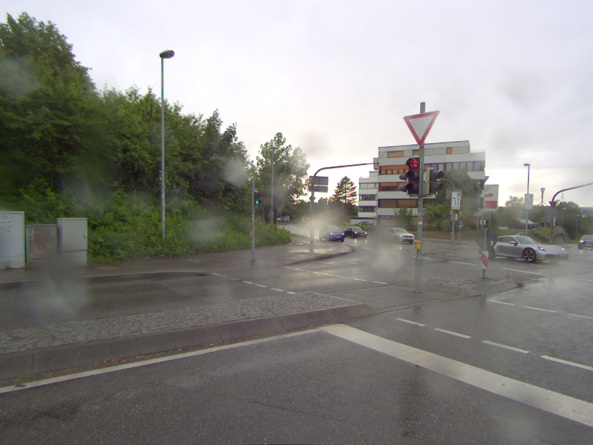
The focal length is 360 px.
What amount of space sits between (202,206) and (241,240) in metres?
3.94

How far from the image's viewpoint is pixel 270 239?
76.3ft

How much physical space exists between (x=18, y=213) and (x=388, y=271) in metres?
11.3

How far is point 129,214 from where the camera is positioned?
51.1 feet

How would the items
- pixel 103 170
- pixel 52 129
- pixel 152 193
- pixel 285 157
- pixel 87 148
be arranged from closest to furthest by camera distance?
pixel 52 129, pixel 87 148, pixel 103 170, pixel 152 193, pixel 285 157

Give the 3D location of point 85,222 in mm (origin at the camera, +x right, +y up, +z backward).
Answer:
(-7976, 9, -13512)

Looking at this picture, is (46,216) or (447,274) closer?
(447,274)

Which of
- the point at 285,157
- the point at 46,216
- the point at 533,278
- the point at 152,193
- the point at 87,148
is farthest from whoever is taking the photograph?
the point at 285,157

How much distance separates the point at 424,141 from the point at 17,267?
449 inches

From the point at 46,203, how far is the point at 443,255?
13690mm

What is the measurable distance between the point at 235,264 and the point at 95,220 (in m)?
5.75

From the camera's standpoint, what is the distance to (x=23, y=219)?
37.3ft

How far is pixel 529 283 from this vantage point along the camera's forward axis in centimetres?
1002

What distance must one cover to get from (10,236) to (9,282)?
267 centimetres

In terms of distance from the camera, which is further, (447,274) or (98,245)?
(98,245)

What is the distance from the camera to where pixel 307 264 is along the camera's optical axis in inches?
544

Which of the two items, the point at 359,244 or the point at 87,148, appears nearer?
the point at 87,148

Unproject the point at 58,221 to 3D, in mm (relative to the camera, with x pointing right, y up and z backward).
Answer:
(-7202, 36, -10754)

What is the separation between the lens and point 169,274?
34.8ft

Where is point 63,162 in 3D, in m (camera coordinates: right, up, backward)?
(-8.94, 2.19, -13.67)

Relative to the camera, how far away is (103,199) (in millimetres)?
14241

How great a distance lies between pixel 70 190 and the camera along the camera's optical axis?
15.4m

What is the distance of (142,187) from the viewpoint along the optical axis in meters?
18.6
